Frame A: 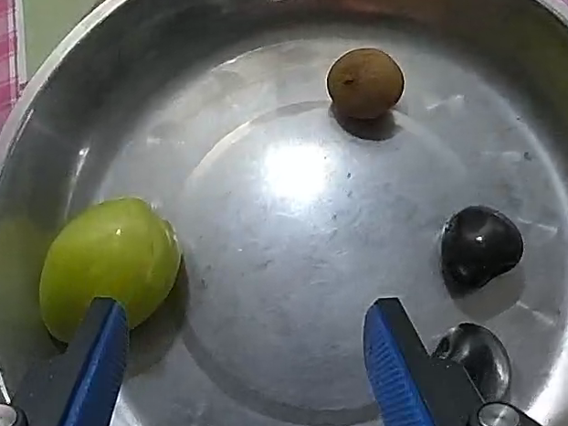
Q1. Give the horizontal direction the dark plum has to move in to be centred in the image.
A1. left

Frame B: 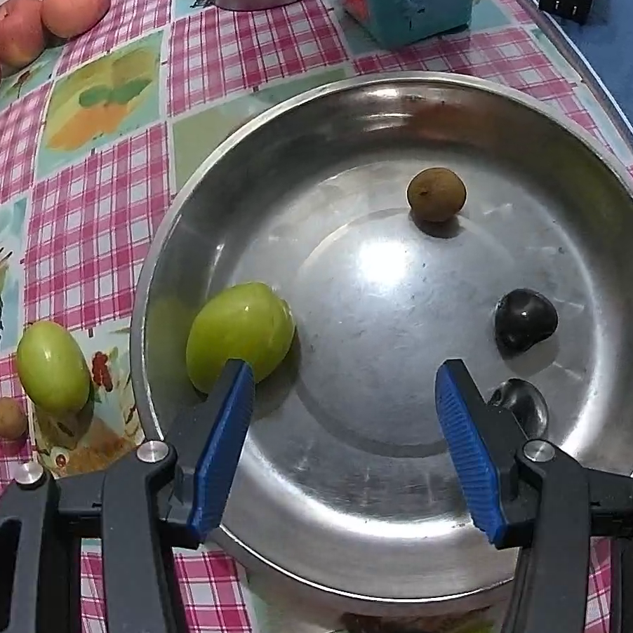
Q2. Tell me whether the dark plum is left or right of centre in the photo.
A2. right

